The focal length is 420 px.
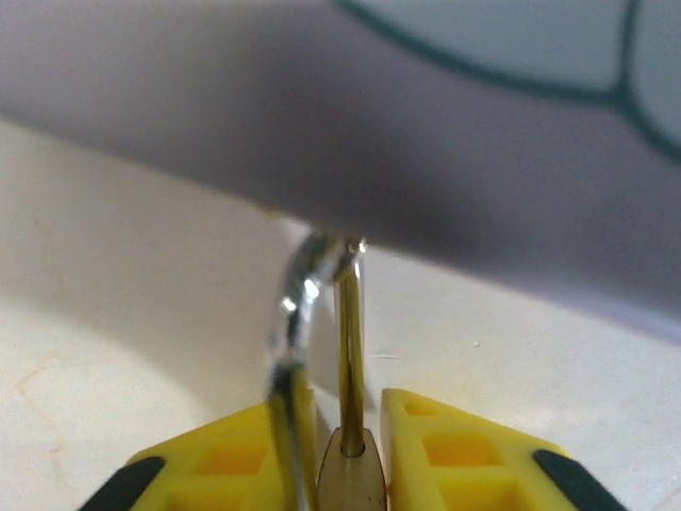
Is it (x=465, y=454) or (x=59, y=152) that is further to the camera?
(x=59, y=152)

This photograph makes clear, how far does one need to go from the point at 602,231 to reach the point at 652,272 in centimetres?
1.6

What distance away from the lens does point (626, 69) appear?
0.086 metres

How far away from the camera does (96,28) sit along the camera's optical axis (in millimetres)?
93

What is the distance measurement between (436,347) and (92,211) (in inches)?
3.38

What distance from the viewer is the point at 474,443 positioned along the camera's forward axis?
7.1 centimetres

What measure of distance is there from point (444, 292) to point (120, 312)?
0.248 ft

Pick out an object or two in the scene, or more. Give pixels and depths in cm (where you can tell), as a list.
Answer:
- padlock (348, 484)
- shackle (289, 320): 9.6 cm

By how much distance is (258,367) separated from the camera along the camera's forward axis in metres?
0.098

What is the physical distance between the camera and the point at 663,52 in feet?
0.281

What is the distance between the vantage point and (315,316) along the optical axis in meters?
0.094

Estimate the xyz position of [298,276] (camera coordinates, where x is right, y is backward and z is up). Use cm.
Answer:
(-1.0, -9.5, -0.5)

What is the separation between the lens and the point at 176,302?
0.320ft

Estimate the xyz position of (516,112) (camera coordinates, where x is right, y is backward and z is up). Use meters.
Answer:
(0.037, -0.087, 0.030)

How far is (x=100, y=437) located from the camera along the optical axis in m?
0.101

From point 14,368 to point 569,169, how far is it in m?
0.136

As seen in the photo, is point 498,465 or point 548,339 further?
point 548,339
